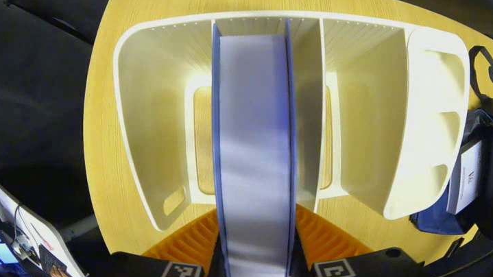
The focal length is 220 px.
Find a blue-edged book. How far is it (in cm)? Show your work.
Pixel: (255, 162)
Edge pixels: (213, 163), (295, 160)
Span in the image = √((295 - 213)² + (163 - 160)²) = 82 px
Real span ≈ 4.1 cm
Depth = focal length · real span / span in the image = 220 · 4.1 / 82 = 11.0 cm
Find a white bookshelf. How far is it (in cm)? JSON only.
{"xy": [151, 93], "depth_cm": 19.8}
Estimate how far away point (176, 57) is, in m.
0.211
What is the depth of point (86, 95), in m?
0.305
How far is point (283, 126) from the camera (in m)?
0.108
